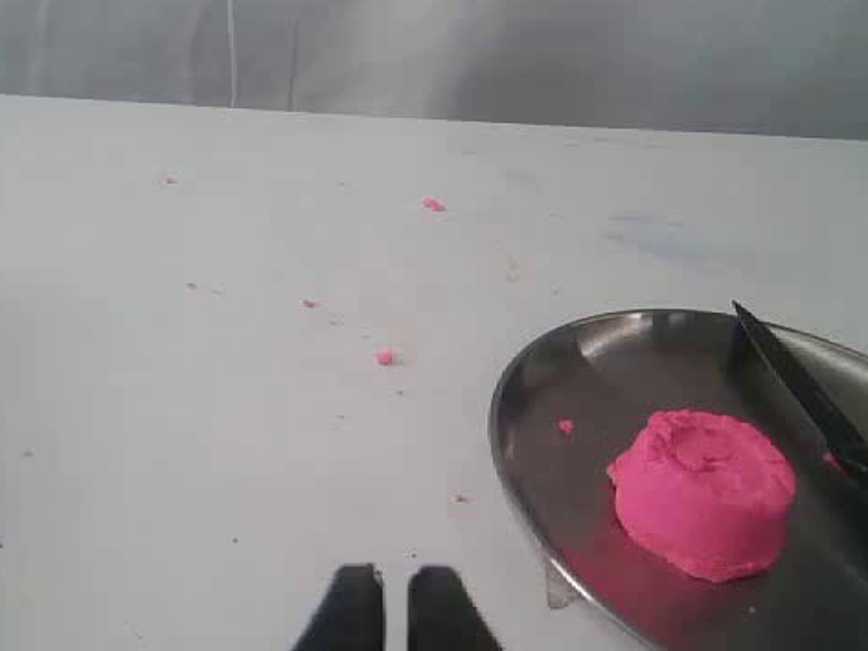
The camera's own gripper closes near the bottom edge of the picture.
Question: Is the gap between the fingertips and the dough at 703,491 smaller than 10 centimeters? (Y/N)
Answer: N.

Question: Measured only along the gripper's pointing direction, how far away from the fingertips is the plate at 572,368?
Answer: 321 millimeters.

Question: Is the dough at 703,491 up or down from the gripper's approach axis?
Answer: Down.

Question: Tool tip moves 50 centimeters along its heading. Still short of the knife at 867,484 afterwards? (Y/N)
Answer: N.

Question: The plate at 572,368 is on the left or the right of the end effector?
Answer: Right.

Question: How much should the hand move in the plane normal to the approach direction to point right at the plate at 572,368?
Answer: Right by 90 millimeters, down by 76 millimeters.

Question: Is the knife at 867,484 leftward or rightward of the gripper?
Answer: Right.

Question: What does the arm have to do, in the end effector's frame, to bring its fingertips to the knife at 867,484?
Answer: Right by 206 millimeters, down by 106 millimeters, forward by 255 millimeters.

